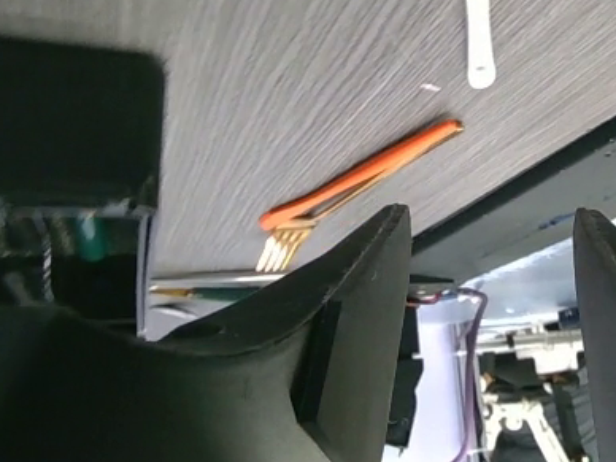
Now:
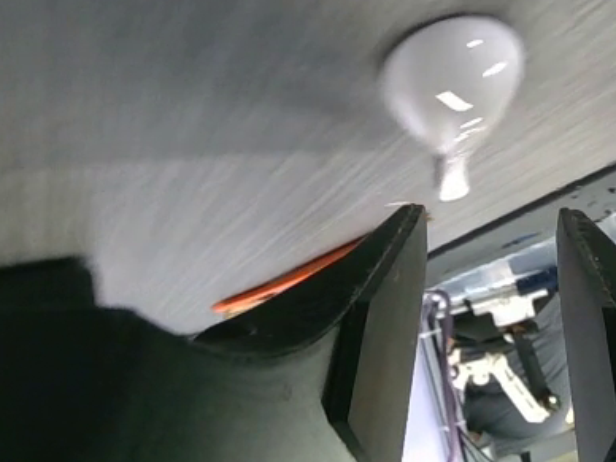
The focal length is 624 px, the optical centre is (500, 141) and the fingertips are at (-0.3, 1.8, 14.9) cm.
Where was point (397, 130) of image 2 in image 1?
out of view
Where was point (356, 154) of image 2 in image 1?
out of view
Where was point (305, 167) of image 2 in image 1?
out of view
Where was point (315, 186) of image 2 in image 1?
[356, 17]
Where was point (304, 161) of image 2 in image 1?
out of view
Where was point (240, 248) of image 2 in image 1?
[287, 112]
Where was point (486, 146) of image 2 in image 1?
[509, 11]
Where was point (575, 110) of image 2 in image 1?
out of view
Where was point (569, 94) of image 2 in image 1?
out of view
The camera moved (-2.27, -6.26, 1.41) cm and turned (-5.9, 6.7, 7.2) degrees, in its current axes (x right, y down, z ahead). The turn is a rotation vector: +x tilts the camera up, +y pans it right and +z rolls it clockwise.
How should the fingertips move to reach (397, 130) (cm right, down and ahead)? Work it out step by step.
Same point in image 1: out of view, so can't triangulate
Depth by eye ≈ 14.6 cm
Right of the camera = (x - centre x) · depth / focal length = (397 - 500) · 14.6 / 624 = -2.4 cm
Down from the camera = (y - centre y) · depth / focal length = (130 - 141) · 14.6 / 624 = -0.3 cm
Offset = (right, down, depth) - fingertips = (-2.4, -0.3, 14.6) - (-0.3, 1.8, 14.9) = (-2.1, -2.1, -0.3) cm
If I closed now, would that point be between the fingertips? maybe
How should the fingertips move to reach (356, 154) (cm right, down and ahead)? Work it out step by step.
Same point in image 1: out of view, so can't triangulate
Depth by eye ≈ 15.4 cm
Right of the camera = (x - centre x) · depth / focal length = (356 - 500) · 15.4 / 624 = -3.6 cm
Down from the camera = (y - centre y) · depth / focal length = (154 - 141) · 15.4 / 624 = 0.3 cm
Offset = (right, down, depth) - fingertips = (-3.6, 0.3, 15.4) - (-0.3, 1.8, 14.9) = (-3.3, -1.5, 0.5) cm
If I closed now, would that point be between the fingertips? maybe
